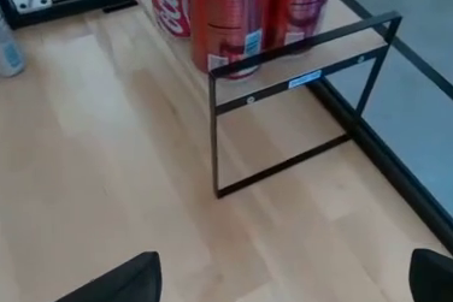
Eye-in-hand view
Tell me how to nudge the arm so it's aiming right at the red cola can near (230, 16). Lining up the fingers on the red cola can near (230, 16) means moving them 0.023m to the left and 0.088m up.
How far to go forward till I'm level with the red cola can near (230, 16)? Along where the gripper points, the separation between its tips and the red cola can near (230, 16) is 0.231m.
